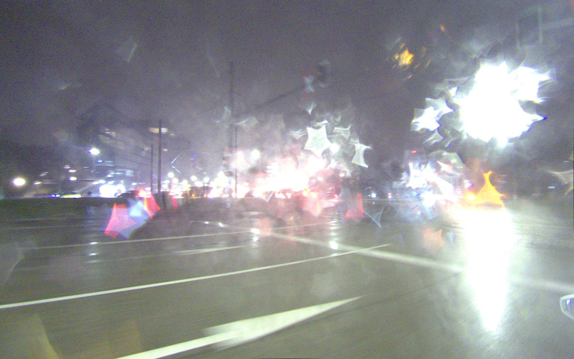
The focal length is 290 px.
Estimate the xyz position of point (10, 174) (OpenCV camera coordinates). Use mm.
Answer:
(-50713, -1266, 53563)

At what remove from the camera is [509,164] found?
45.3 meters

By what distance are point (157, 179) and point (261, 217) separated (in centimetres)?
2309

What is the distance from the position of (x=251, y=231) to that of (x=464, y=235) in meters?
6.63

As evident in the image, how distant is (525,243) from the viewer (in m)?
8.06

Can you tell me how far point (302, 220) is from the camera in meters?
12.1

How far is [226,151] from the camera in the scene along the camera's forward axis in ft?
57.1

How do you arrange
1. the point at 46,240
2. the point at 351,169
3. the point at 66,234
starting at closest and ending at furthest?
1. the point at 46,240
2. the point at 66,234
3. the point at 351,169

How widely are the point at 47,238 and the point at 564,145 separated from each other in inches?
1398

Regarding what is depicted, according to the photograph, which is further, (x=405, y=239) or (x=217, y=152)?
(x=217, y=152)

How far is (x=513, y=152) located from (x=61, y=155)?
77.2m

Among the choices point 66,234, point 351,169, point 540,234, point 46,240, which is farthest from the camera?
point 351,169

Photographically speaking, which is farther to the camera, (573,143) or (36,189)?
(36,189)

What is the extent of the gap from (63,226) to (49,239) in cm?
280

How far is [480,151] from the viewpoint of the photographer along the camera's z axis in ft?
115

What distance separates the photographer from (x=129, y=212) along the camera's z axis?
13.6 metres

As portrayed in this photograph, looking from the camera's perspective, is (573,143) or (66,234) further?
(573,143)

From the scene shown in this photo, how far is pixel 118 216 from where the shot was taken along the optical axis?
12.6 metres

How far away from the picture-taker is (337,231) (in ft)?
31.2

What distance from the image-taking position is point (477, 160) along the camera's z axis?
130 ft

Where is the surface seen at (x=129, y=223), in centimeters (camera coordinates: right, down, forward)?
(-613, 152, 1128)

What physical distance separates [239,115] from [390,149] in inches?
1356

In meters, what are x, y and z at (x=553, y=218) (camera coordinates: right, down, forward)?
(13.08, 1.73, 14.59)
